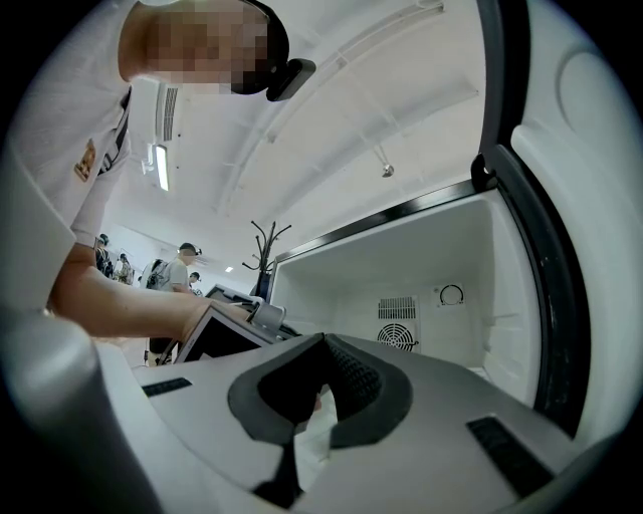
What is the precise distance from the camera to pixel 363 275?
1.114 ft

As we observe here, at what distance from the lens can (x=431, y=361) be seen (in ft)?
0.181

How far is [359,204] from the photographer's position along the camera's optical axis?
4.136 m

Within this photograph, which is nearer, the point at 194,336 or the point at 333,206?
the point at 194,336

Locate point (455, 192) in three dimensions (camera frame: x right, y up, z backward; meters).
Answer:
(0.154, 0.075, -0.134)

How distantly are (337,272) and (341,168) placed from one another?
11.775 ft

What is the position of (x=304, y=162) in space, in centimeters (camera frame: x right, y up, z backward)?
(-40.8, 222.4, -319.1)

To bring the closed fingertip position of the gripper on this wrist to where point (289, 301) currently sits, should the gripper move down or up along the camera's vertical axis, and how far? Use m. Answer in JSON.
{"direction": "down", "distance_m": 0.050}

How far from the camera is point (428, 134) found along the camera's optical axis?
2.126 meters

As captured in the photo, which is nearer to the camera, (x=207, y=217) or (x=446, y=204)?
(x=446, y=204)

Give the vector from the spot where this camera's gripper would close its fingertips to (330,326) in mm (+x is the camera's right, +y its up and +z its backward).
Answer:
(29, -148, -308)

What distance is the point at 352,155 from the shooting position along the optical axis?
292.6 centimetres

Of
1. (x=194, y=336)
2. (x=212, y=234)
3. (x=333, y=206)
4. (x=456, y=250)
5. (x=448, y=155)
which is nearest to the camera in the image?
(x=194, y=336)

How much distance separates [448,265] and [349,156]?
11.663 ft

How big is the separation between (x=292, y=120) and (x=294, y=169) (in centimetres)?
117.1

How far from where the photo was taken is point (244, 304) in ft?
0.509

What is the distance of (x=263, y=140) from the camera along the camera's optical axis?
2.530 m

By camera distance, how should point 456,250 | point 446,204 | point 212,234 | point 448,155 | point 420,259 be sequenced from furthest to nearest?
point 212,234 > point 448,155 > point 420,259 > point 456,250 > point 446,204

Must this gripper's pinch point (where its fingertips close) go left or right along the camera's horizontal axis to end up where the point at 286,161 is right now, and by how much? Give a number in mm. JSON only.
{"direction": "left", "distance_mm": 825}

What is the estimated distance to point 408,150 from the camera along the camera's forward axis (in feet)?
8.328

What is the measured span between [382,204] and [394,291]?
428.9 centimetres

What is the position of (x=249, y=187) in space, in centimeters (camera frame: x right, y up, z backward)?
(-204.3, 197.3, -381.0)

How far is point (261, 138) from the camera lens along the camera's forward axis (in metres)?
2.484

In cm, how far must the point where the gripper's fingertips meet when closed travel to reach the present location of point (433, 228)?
18.4

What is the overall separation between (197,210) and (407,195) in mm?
6912

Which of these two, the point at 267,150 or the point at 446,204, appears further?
the point at 267,150

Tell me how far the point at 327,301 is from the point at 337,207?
13.971 feet
